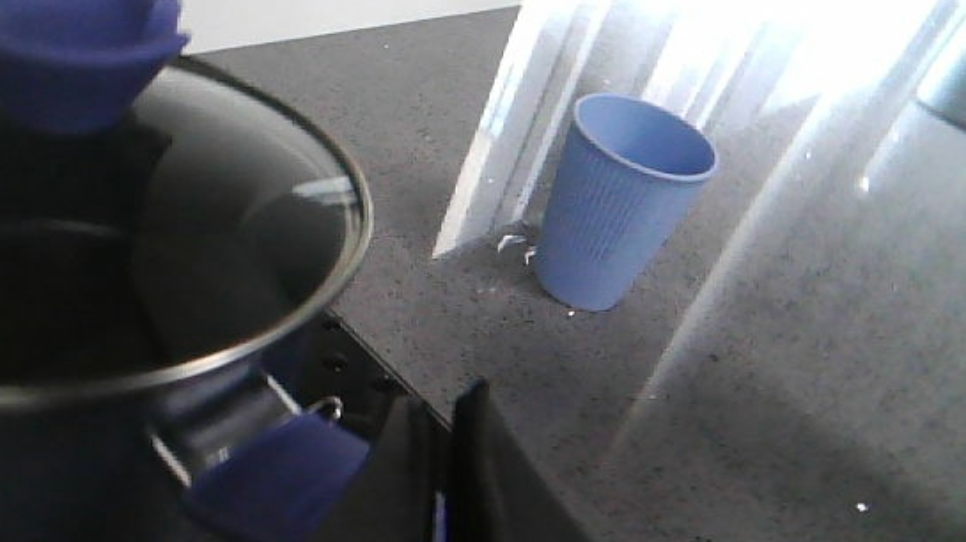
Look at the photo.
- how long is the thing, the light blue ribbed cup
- close to 12.0 centimetres
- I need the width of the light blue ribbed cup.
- That'd be about 6.7 centimetres.
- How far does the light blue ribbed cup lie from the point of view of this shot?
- The depth is 43.2 centimetres.
